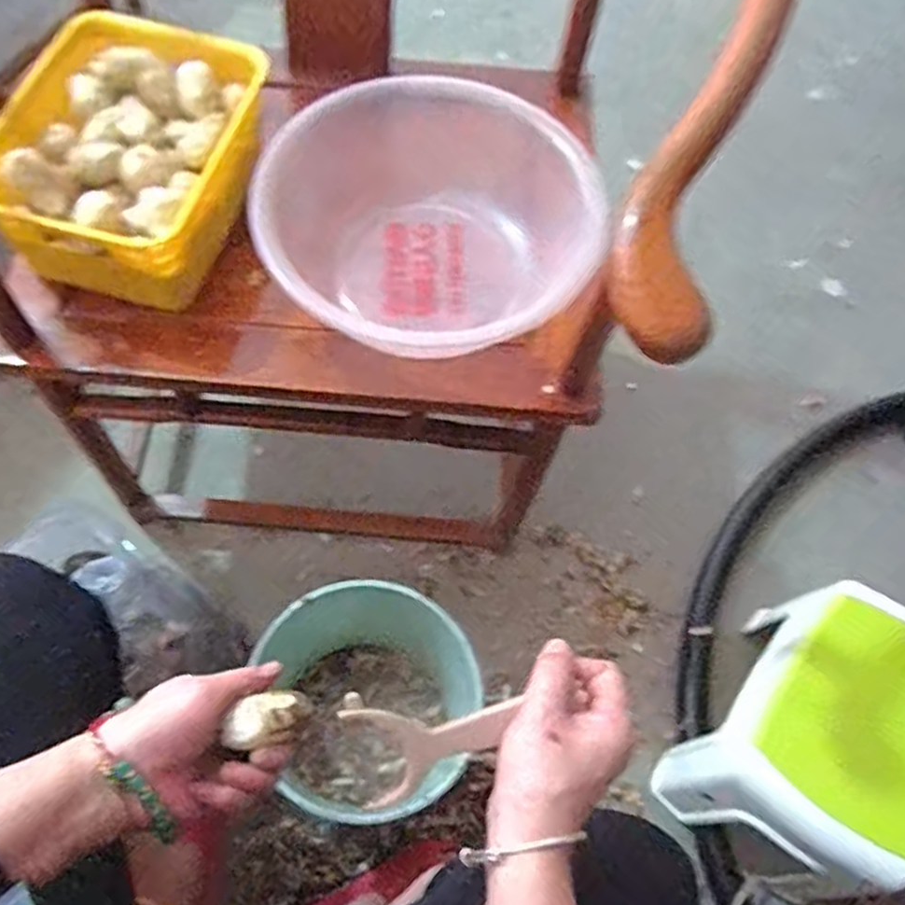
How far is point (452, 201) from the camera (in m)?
0.628
